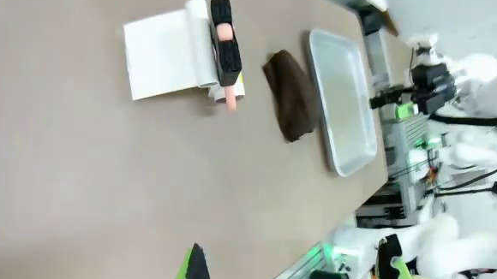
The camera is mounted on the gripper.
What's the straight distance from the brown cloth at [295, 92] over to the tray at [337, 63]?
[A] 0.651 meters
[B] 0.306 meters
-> B
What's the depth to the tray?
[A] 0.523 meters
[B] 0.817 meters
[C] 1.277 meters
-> B
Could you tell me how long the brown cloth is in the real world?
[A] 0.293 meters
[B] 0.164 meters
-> B
